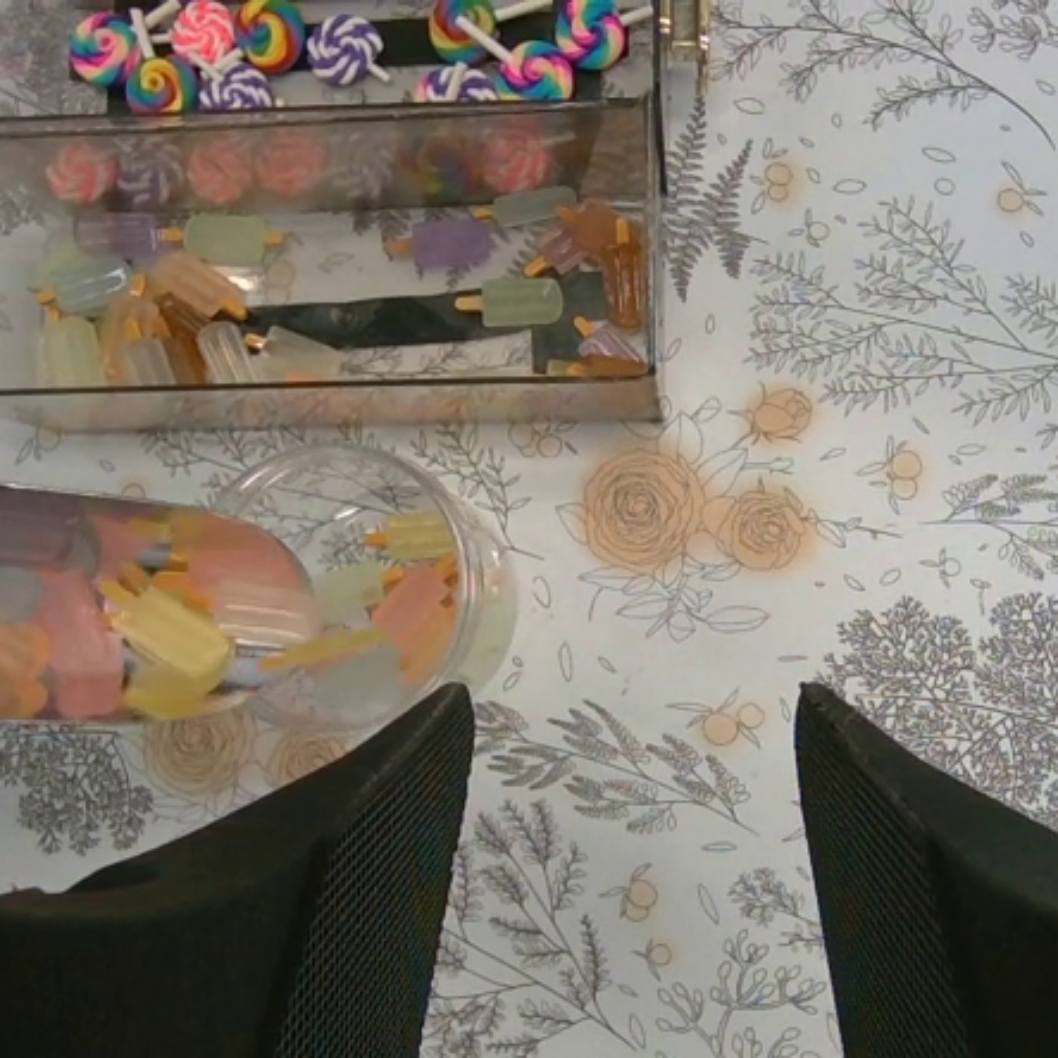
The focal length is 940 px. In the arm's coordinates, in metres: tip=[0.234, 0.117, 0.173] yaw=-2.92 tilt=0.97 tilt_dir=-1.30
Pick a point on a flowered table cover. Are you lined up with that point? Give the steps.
Flowered table cover: pixel (1028, 439)
Going straight down, the gripper lands at: (674, 686)
Gap right in the image: about 0.117 m
Gap up in the image: about 0.080 m
Image right, in the arm's axes = (cos(yaw), sin(yaw)) = (cos(-2.92), sin(-2.92)) = (-0.976, -0.220)
Image up, in the arm's axes = (-sin(yaw), cos(yaw)) = (0.220, -0.976)
Move = gap right * image right + gap up * image up = 0.117 * (-0.976, -0.220) + 0.080 * (0.220, -0.976) = (-0.097, -0.104) m
Target = tip + move = (0.234, 0.117) + (-0.097, -0.104) = (0.137, 0.013) m
Length of the move = sqrt((-0.097)^2 + (-0.104)^2) = 0.142 m
Lined up (within 0.02 m)? 0.142 >= 0.02, so no
